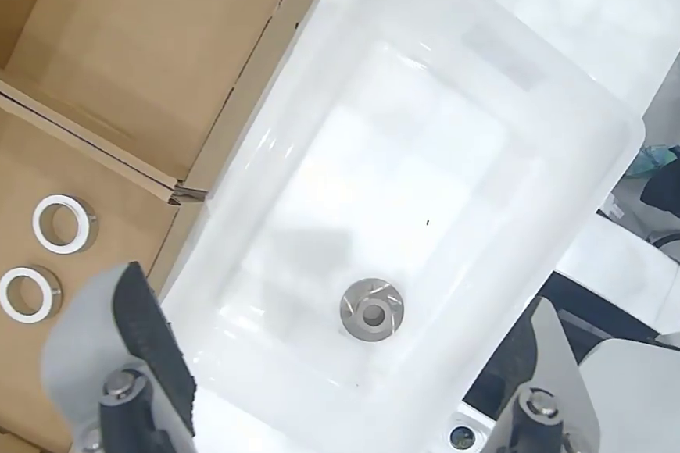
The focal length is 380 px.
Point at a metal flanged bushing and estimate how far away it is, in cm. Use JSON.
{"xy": [371, 308], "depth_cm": 31.9}
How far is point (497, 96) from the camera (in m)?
0.309
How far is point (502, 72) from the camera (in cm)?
30.6
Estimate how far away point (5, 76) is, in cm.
26.3
